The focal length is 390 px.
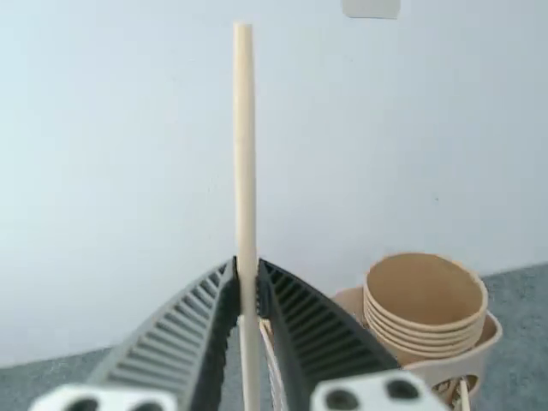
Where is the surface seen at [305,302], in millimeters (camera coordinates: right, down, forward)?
(9, 27, 106)

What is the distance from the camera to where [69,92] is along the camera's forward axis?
326 mm

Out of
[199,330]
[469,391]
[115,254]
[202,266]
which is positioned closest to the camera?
[199,330]

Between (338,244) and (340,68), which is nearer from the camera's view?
(340,68)

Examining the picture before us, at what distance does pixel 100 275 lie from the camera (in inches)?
15.91

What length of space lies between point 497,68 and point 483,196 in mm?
151

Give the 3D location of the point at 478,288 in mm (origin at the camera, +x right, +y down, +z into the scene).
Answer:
(131, 53, 248)

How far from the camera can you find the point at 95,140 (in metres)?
0.35

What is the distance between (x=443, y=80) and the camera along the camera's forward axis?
40.0 cm

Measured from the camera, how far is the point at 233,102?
1.182 feet

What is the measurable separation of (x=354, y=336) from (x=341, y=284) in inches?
16.01

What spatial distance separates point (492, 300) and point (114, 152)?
1.585ft

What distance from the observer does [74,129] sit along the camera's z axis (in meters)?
0.34

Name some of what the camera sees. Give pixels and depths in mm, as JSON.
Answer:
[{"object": "basket", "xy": [491, 339], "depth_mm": 241}]

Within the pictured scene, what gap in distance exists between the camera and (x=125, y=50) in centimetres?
32.2

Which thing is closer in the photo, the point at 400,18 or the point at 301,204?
the point at 400,18

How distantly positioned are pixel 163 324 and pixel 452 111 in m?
0.41

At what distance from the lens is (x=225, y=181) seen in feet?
1.29
